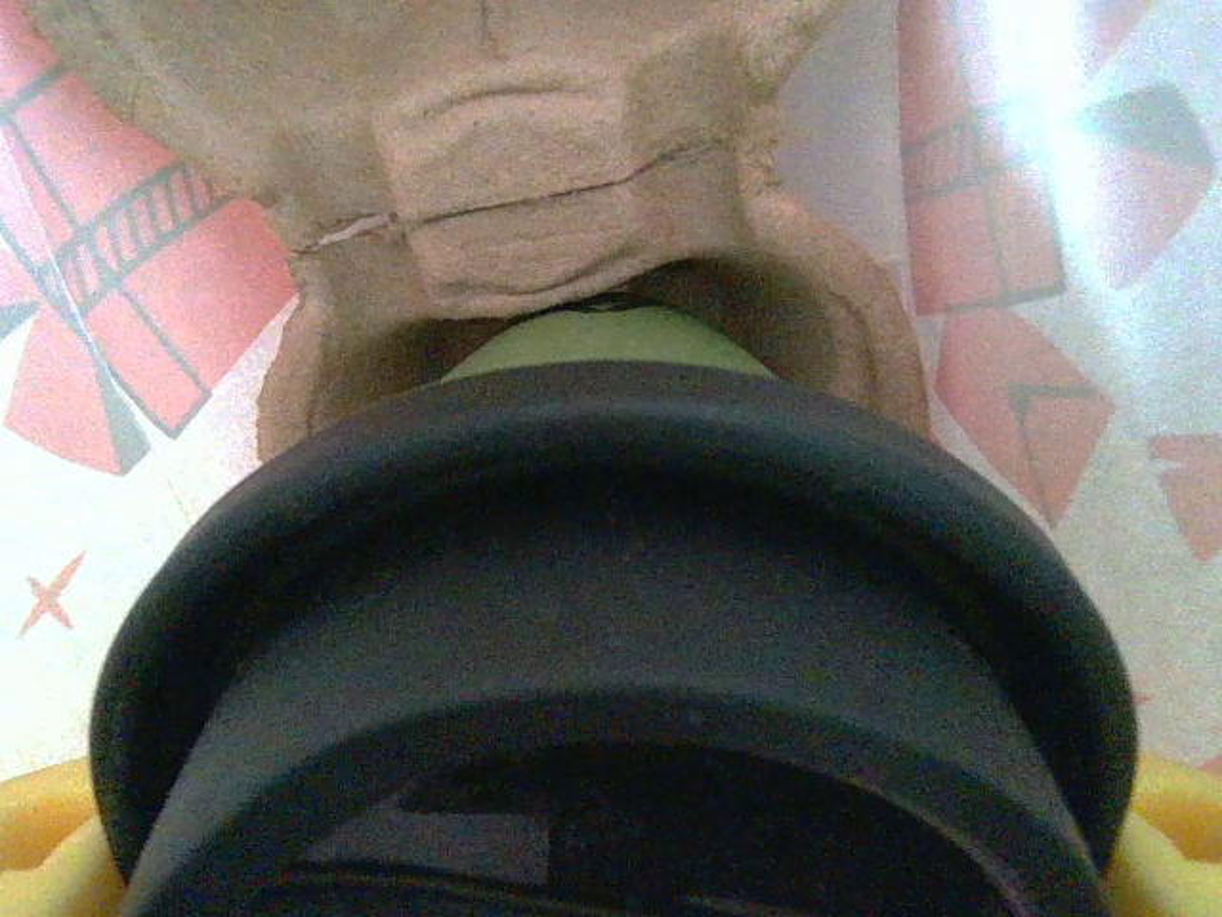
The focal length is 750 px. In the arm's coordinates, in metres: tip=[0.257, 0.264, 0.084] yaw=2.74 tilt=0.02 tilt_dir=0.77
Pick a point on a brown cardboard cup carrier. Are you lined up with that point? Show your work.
Brown cardboard cup carrier: at (554, 172)
Going straight down, the gripper lands at: (615, 461)
Gap right in the picture ≈ -0.008 m
Gap up in the picture ≈ 0.064 m
Picture right, in the arm's axes = (cos(yaw), sin(yaw)) = (cos(2.74), sin(2.74)) = (-0.920, 0.391)
Picture up, in the arm's axes = (-sin(yaw), cos(yaw)) = (-0.391, -0.920)
Move = gap right × picture right + gap up × picture up = -0.008 × (-0.920, 0.391) + 0.064 × (-0.391, -0.920) = (-0.018, -0.062) m
New position = tip + move = (0.257, 0.264) + (-0.018, -0.062) = (0.239, 0.202) m
Distance to move = √((-0.018)² + (-0.062)²) = 0.065 m
Lined up (within 0.02 m)? 0.065 ≥ 0.02, so no
